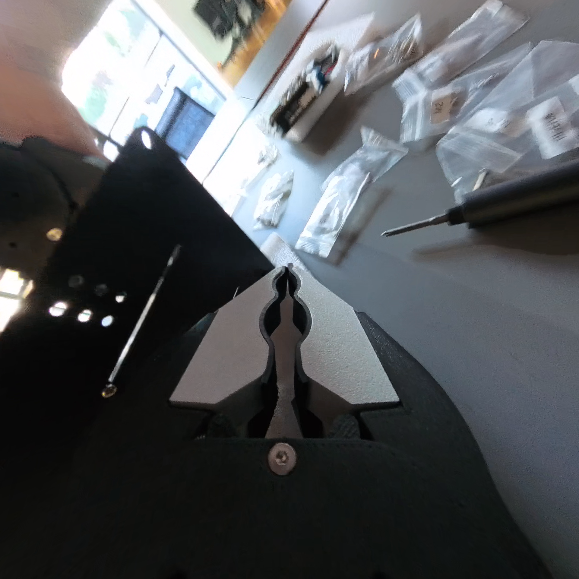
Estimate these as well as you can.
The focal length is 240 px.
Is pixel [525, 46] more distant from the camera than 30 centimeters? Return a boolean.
False

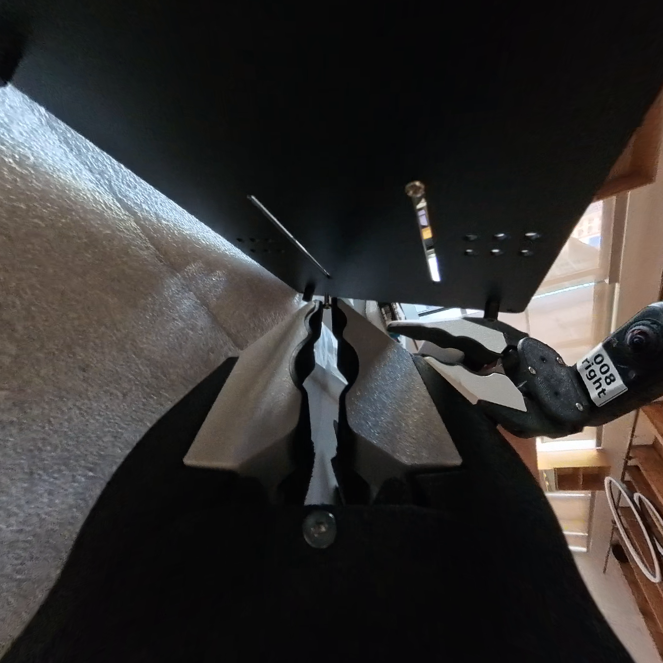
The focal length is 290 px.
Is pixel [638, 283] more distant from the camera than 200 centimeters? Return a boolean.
True

